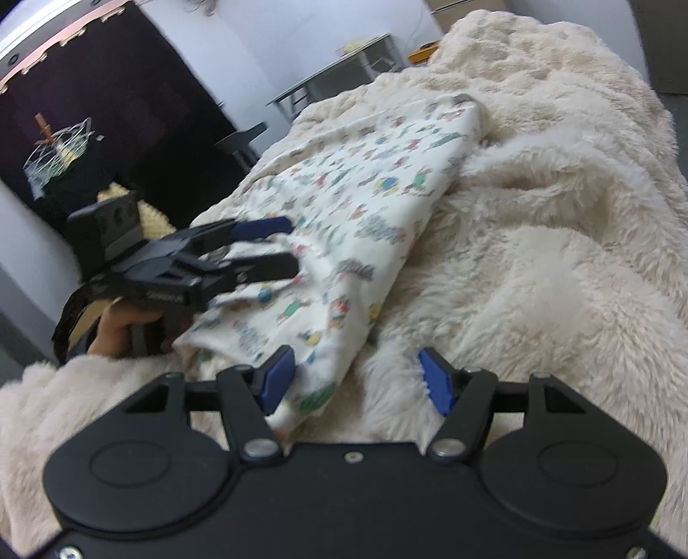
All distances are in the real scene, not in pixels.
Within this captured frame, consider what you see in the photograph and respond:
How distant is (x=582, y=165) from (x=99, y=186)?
190.2 cm

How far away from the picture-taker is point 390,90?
1011 mm

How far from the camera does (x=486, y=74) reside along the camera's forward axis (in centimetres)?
45.5

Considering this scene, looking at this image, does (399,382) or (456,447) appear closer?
(456,447)

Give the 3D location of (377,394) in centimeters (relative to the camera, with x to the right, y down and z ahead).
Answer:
(1.0, 5.6, 15.5)

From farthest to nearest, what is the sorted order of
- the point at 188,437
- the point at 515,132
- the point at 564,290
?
the point at 515,132 > the point at 564,290 > the point at 188,437

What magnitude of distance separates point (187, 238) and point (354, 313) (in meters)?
0.17

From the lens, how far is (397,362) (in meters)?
0.16

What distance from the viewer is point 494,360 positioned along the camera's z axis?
0.14 meters

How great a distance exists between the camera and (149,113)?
183.7 cm

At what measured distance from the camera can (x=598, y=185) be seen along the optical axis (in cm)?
15.2

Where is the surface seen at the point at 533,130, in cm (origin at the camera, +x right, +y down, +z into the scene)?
(16.0, -13.7, 23.4)

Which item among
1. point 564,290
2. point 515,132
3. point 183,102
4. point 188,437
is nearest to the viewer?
point 188,437

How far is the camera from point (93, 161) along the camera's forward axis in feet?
3.91

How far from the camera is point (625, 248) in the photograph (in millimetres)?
144

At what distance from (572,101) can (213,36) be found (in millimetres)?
3373

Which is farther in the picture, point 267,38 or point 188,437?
point 267,38

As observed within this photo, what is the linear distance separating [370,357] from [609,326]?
127 millimetres

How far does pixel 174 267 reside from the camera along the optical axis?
19.9 cm

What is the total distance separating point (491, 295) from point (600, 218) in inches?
3.77

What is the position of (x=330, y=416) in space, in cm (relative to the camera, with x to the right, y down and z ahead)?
(-1.4, 7.2, 15.9)

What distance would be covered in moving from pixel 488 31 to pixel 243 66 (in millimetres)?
2902

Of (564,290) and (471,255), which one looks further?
(471,255)
